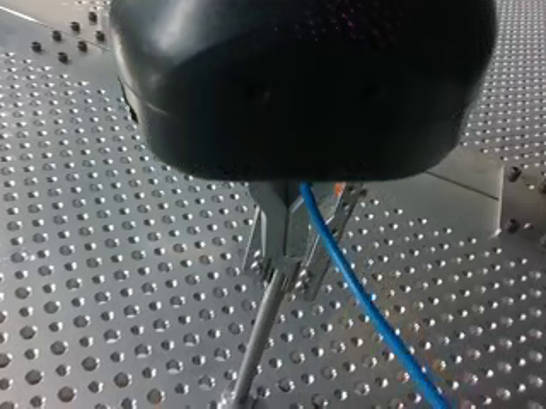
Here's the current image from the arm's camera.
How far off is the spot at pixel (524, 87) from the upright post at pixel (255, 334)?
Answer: I'd say 553 mm.
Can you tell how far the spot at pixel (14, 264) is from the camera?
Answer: 310 mm.
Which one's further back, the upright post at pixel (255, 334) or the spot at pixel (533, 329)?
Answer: The more distant is the spot at pixel (533, 329).
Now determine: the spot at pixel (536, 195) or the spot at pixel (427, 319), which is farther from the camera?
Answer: Looks like the spot at pixel (536, 195).
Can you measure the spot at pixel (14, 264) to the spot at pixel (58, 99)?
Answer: That's roughly 186 mm.
